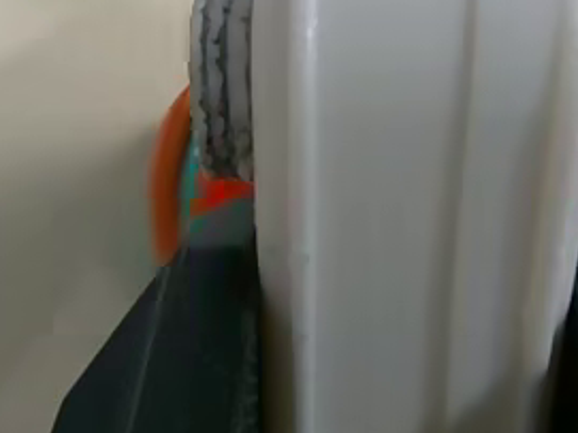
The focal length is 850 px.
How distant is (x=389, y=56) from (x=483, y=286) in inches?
0.76

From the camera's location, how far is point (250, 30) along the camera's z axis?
0.073m

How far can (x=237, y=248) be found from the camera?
7.7 cm

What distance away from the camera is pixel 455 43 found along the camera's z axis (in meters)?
0.063

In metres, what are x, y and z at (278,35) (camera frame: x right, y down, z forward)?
(-0.001, -0.014, 0.064)

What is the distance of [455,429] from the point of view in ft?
0.228

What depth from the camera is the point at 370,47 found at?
6.3 cm

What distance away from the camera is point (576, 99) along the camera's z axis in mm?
62

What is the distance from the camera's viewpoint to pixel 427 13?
0.063 meters

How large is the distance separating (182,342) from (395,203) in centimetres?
2.0

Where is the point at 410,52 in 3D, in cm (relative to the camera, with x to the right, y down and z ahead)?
(0.9, -1.2, 6.3)

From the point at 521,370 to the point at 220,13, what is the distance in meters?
0.040

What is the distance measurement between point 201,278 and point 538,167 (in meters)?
0.030

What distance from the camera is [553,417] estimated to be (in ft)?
0.235

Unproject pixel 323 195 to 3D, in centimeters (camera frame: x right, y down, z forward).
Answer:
(0.3, -0.2, 6.5)

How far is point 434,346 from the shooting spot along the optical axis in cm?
6.7

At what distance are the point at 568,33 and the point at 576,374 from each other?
28 mm
